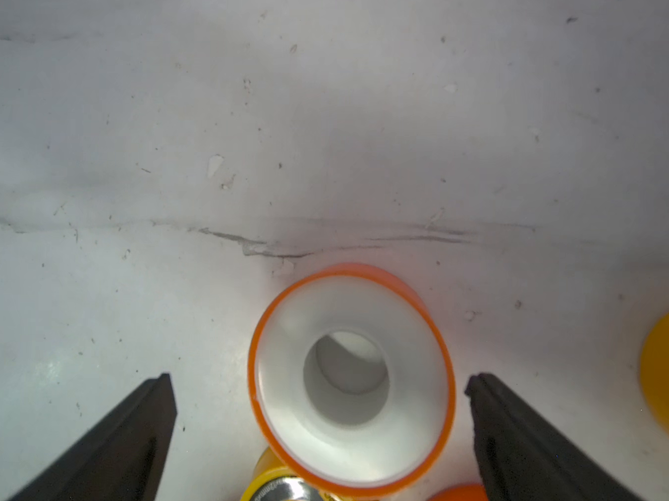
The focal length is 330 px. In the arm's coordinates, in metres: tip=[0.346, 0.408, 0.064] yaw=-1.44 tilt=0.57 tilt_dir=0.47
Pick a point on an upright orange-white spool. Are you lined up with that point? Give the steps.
Upright orange-white spool: at (411, 378)
Spot straight below the gripper: (340, 341)
Error right in the picture ≈ 0.027 m
Error up in the picture ≈ -0.004 m
Picture right, in the arm's axes = (cos(yaw), sin(yaw)) = (cos(-1.44), sin(-1.44)) = (0.130, -0.991)
Picture up, in the arm's axes = (-sin(yaw), cos(yaw)) = (0.991, 0.130)
Move = error right × picture right + error up × picture up = 0.027 × (0.130, -0.991) + (-0.004) × (0.991, 0.130) = (0.000, -0.027) m
New position = tip + move = (0.346, 0.408) + (0.000, -0.027) = (0.346, 0.381) m
Length of the move = √(0.000² + (-0.027)²) = 0.027 m
Lined up (within 0.02 m)? 0.027 ≥ 0.02, so no
